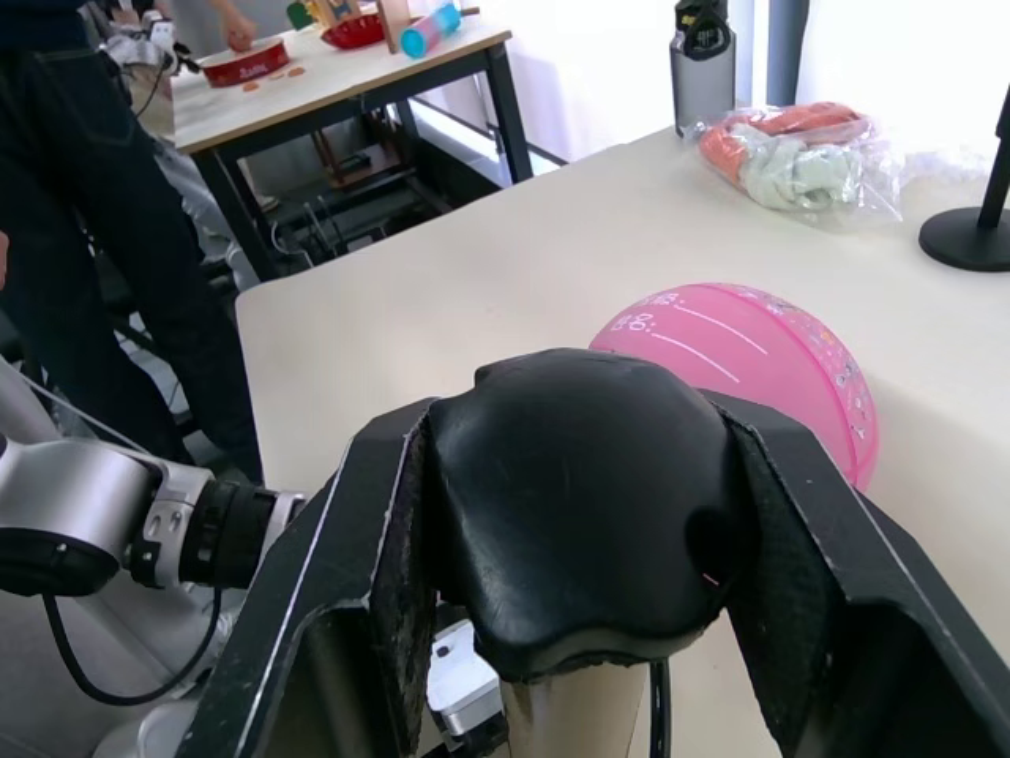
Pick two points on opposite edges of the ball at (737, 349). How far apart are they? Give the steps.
Physical span ≈ 13.9 cm
Endpoints: (642, 300), (876, 422)
Span in the image = √((876 - 642)² + (422 - 300)²) = 264 px
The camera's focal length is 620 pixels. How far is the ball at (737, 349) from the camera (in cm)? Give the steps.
Distance = focal length · physical span / span in the image = 620 · 13.9 / 264 = 32.6 cm
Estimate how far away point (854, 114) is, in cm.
68.7
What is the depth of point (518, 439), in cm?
7.3
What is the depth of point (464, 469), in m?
0.07
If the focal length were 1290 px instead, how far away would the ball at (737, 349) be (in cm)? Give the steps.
Distance = focal length · physical span / span in the image = 1290 · 13.9 / 264 = 67.9 cm
